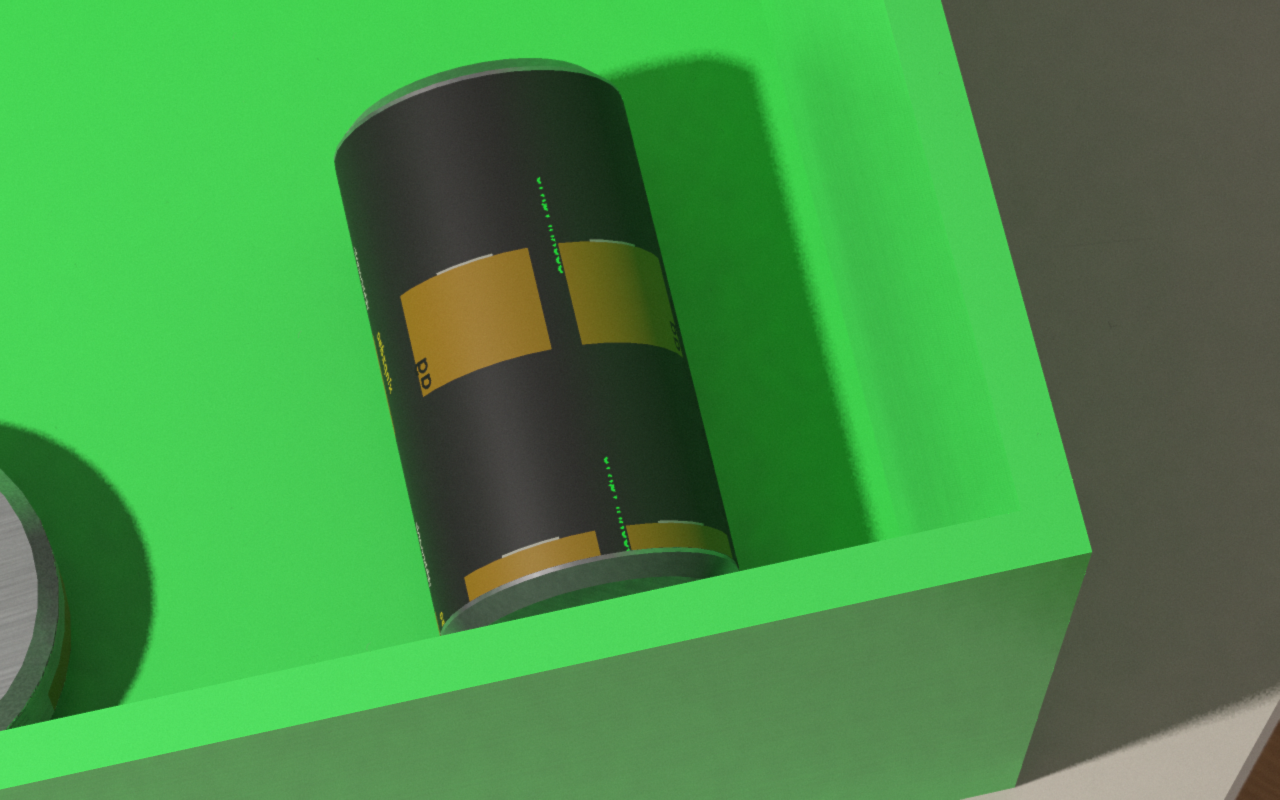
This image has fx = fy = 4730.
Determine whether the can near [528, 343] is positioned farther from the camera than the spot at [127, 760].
Yes.
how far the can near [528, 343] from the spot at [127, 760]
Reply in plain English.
Best guess: 17.2 centimeters.
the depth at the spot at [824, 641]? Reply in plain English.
The depth is 89.9 centimeters.
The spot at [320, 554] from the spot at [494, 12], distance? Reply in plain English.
Approximately 13.8 centimeters.
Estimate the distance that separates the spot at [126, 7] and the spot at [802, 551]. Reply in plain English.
Approximately 20.5 centimeters.
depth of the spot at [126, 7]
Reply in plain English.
Somewhere near 110.2 centimeters.
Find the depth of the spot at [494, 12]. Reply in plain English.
Estimated at 110.2 centimeters.
